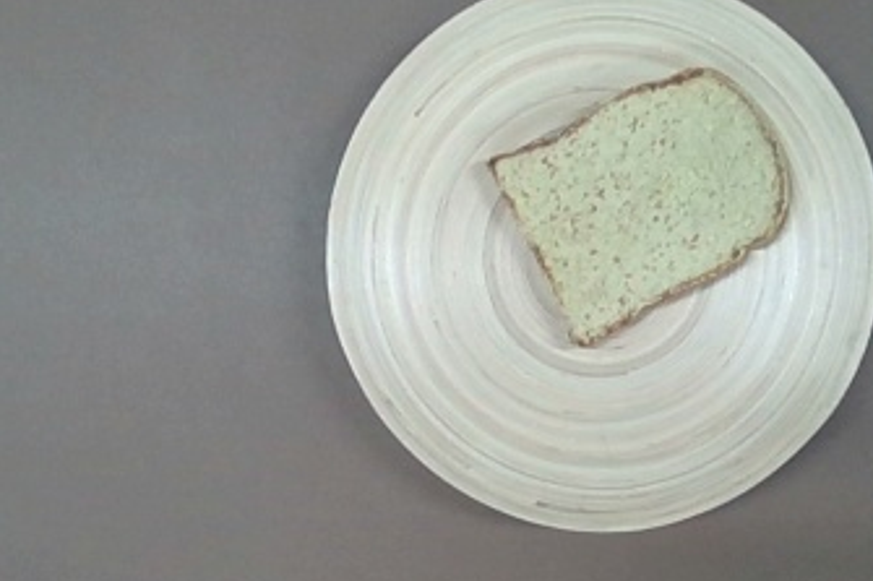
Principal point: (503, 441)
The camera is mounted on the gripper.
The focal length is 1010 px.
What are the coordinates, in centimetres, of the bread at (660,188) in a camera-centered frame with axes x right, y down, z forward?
(8.6, -13.7, 55.0)

